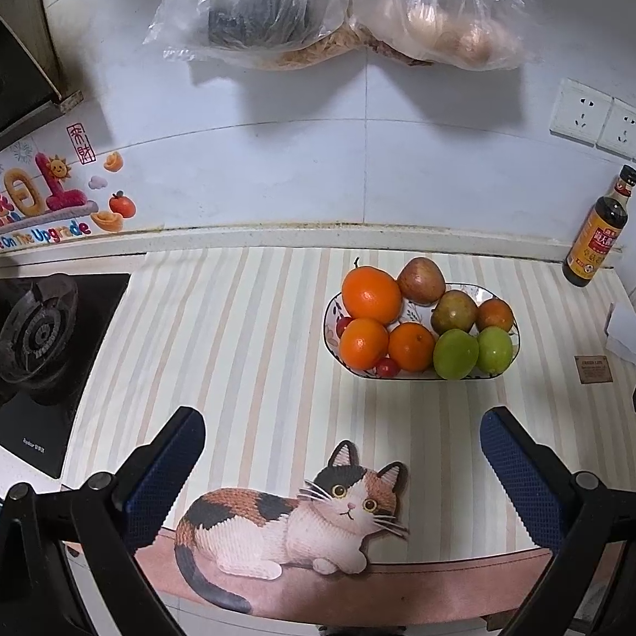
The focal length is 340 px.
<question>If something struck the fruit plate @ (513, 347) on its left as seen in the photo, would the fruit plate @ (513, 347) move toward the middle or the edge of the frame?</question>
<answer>the edge</answer>
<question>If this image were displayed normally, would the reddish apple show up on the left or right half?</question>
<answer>right</answer>
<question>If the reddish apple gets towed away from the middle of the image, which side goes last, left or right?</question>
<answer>left</answer>
